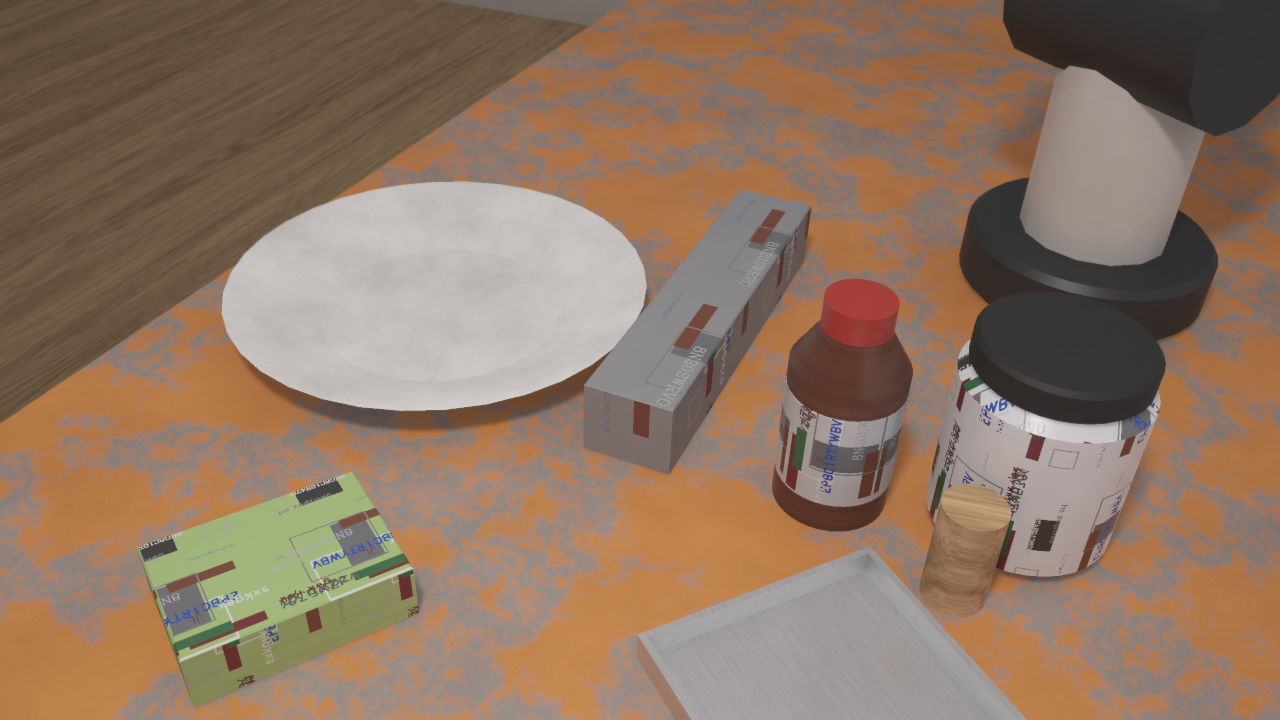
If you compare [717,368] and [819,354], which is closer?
[819,354]

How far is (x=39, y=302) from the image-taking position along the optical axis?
7.385 ft

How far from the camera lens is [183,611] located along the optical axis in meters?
0.420

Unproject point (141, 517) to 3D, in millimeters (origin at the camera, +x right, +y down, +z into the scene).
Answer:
(-214, 68, 495)

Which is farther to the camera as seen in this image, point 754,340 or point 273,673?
point 754,340

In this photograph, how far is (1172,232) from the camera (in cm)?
65.1

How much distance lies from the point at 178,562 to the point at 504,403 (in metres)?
0.176

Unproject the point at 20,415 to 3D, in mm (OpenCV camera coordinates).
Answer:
(-294, 26, 547)

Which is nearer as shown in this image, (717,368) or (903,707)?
(903,707)

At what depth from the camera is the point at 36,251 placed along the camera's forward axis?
7.873ft

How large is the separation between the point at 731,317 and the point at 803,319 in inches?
3.25

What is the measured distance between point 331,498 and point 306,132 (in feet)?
8.510

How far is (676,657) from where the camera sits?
44.0 centimetres

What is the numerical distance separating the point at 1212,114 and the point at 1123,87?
0.140 feet

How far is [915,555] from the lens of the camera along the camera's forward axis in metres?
0.491

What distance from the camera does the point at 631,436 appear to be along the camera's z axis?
1.714 feet

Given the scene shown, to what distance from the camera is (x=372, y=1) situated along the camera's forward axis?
364.5 cm

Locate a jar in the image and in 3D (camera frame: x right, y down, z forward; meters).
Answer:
(1050, 423), at (0.155, 0.024, 0.435)
